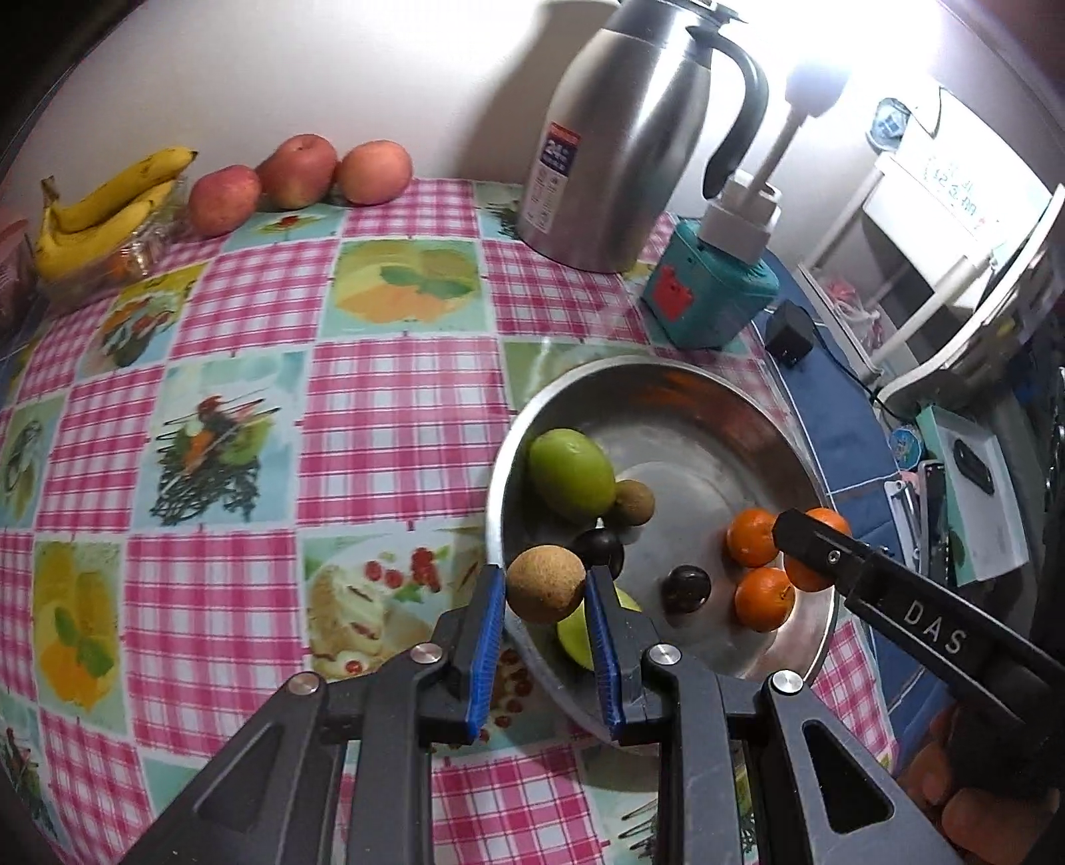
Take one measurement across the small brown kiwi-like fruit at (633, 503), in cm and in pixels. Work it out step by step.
True span ≈ 2.4 cm
Edges: (629, 525), (638, 481)
Span in the image = √((638 − 629)² + (525 − 481)²) = 45 px
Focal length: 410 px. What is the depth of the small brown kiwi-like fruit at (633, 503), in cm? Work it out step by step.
Depth = focal length × true span ÷ span in the image = 410 × 2.4 ÷ 45 = 21.9 cm
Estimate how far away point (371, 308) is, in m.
0.251
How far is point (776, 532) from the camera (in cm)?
14.5
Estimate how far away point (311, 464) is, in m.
0.198
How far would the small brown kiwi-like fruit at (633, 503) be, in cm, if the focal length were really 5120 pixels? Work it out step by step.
Depth = focal length × true span ÷ span in the image = 5120 × 2.4 ÷ 45 = 273.1 cm
